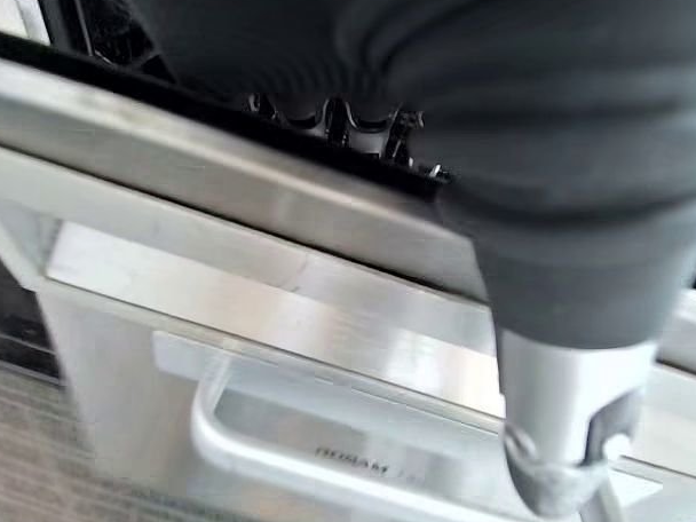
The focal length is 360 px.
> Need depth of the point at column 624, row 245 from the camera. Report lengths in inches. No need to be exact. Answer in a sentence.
The camera is separated from the point at column 624, row 245 by 2 inches.
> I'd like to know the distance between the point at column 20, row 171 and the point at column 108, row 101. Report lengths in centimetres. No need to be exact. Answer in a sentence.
Measured point to point, the point at column 20, row 171 and the point at column 108, row 101 are 5 centimetres apart.
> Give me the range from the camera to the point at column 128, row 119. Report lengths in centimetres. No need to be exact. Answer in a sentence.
The distance between the lens and the point at column 128, row 119 is 9 centimetres.
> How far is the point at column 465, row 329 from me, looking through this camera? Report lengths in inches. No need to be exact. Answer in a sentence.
The point at column 465, row 329 appears at a camera distance of 4 inches.
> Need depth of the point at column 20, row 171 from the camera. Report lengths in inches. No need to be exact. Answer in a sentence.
Along the camera's viewing axis, the point at column 20, row 171 is 4 inches out.
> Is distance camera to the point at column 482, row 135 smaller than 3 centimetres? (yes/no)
no
